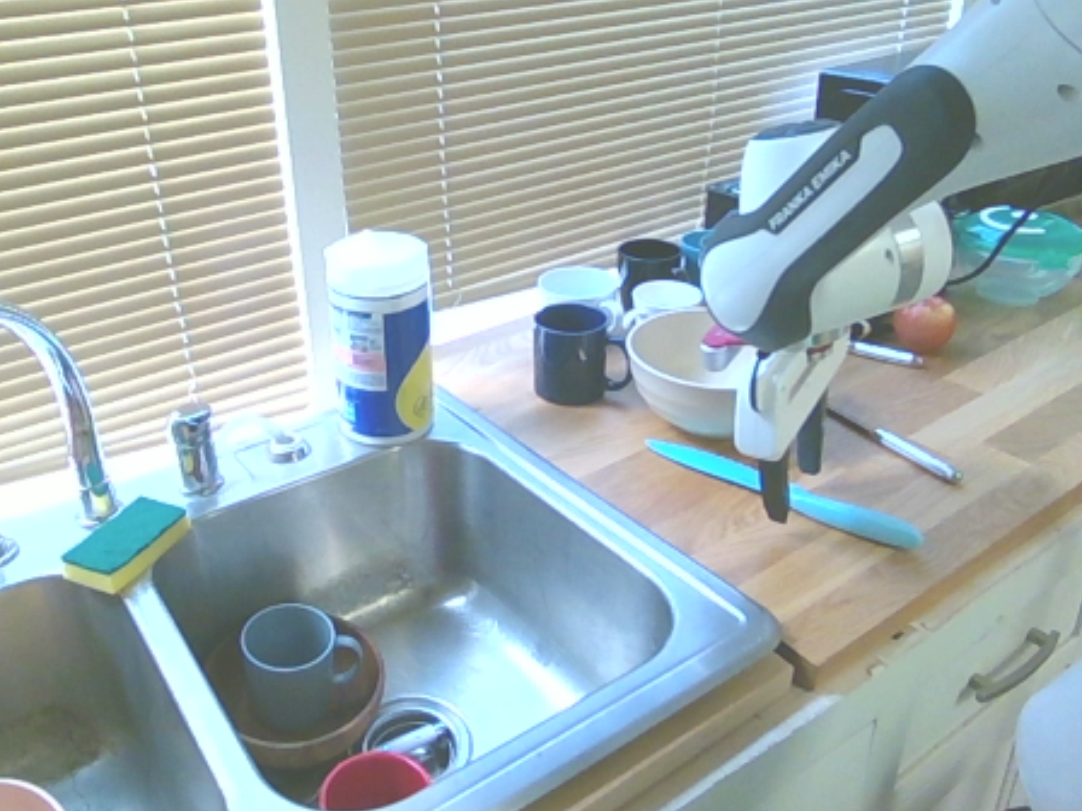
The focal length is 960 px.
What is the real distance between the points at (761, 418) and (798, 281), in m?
0.184
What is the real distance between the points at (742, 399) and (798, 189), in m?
0.228
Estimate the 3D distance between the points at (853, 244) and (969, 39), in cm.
13.0
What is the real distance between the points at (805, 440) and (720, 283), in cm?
31.5
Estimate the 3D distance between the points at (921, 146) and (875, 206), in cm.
4.6
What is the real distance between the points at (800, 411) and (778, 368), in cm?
6.6
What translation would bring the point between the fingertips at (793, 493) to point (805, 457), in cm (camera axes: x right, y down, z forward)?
2.1, -3.0, 2.3
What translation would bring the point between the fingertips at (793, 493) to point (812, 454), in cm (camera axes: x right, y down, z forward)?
2.5, -3.3, 1.8
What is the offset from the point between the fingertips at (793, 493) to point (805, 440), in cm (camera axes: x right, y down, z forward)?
1.8, -4.7, 1.6
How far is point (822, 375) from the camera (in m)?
0.849
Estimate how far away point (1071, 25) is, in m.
0.453
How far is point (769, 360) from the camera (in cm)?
77.4
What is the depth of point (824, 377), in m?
0.855
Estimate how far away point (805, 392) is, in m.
0.815
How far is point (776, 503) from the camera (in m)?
0.845
